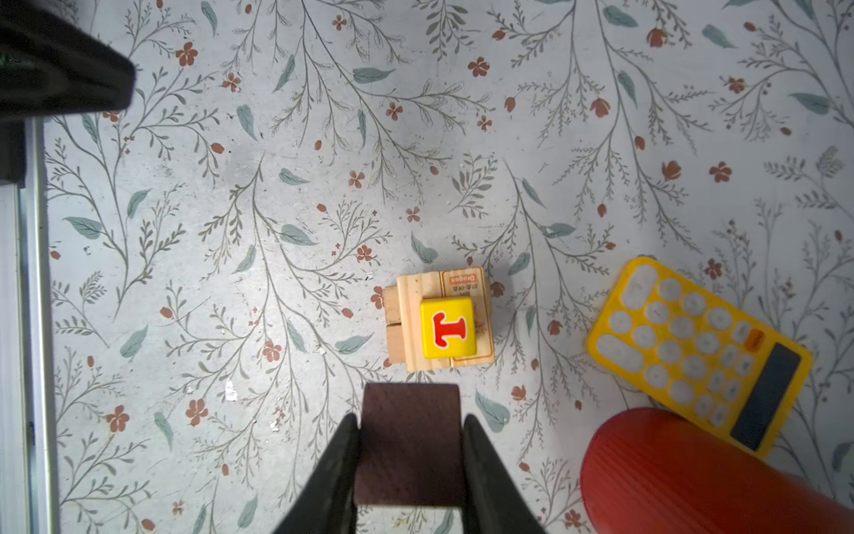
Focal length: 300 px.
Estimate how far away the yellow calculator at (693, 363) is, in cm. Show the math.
Actual size ≈ 8.7 cm
Edges: (667, 408), (729, 303)
Apparent size = √((729 − 667)² + (408 − 303)²) = 122 px
Distance = focal length × actual size ÷ apparent size = 300 × 8.7 ÷ 122 = 21.4 cm
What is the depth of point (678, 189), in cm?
24.3
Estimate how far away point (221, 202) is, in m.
0.248
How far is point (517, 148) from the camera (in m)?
0.247
